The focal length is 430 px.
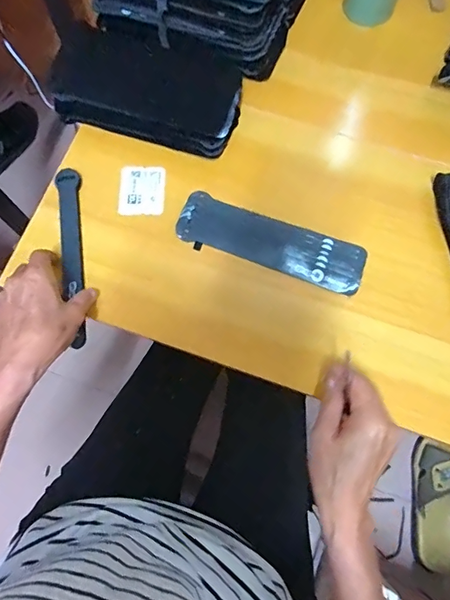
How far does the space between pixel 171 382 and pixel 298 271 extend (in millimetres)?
223

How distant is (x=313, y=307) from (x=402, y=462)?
59.5 cm

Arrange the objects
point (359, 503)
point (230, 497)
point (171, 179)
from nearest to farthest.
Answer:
point (359, 503)
point (171, 179)
point (230, 497)

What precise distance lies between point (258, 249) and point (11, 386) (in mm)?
267

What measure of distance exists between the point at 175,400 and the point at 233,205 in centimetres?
25.7

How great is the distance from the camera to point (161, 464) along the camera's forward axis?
1.789ft

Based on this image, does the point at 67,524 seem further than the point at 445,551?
No

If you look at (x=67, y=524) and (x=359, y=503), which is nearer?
(x=359, y=503)

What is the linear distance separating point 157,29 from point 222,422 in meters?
0.478

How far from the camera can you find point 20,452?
2.878 ft

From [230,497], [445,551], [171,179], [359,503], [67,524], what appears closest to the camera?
[359,503]

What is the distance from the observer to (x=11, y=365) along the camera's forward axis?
0.340m

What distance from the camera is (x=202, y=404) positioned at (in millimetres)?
561

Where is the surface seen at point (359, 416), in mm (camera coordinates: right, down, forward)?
(108, 94, 346)

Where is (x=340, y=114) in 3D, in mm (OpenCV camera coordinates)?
(133, -213, 496)

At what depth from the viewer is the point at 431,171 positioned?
19.33 inches

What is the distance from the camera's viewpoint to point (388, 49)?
0.588 m

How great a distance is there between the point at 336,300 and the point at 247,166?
0.182 metres

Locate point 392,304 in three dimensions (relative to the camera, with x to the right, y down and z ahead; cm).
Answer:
(17.4, 0.5, 44.8)

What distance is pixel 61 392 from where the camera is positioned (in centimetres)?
90.0

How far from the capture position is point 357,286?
1.469ft

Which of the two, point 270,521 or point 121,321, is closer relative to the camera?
point 121,321

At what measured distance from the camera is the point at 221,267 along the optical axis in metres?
0.456
